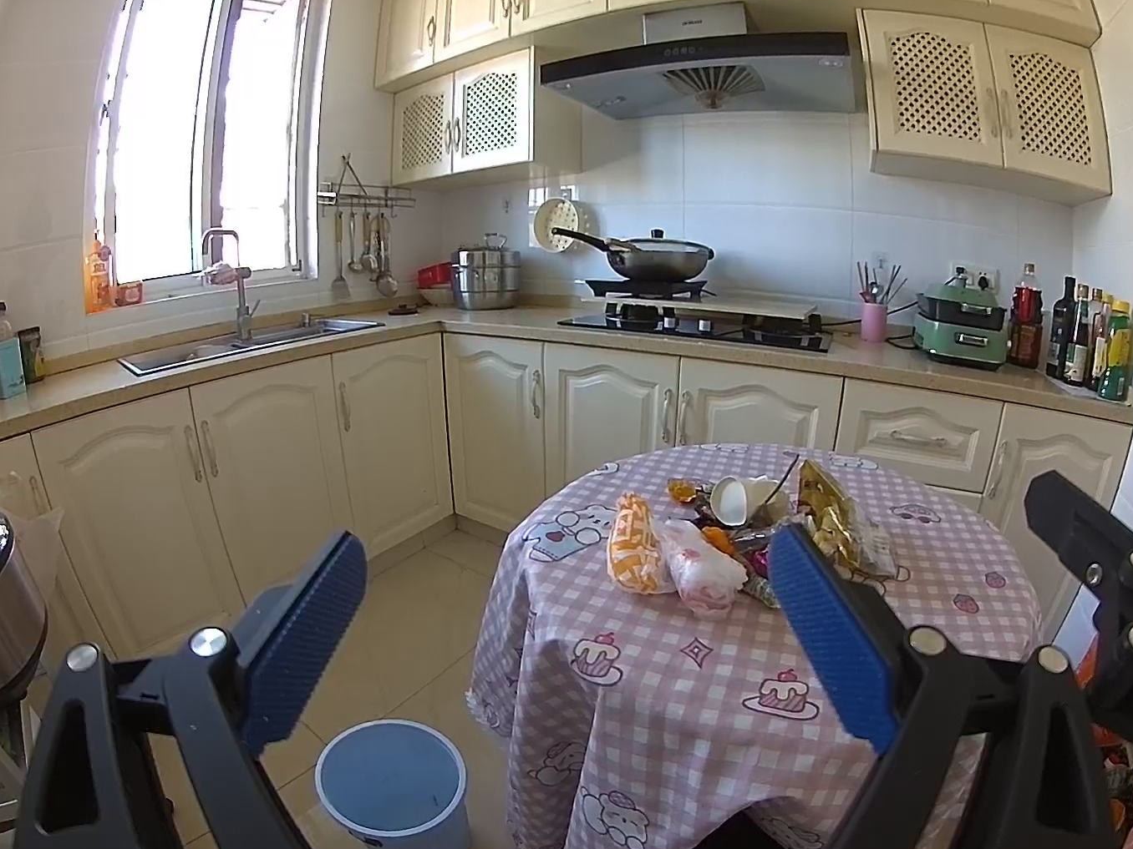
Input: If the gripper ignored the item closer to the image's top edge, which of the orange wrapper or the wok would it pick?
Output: the orange wrapper
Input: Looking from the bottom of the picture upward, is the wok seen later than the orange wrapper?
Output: yes
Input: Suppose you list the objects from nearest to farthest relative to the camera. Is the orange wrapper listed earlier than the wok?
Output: yes
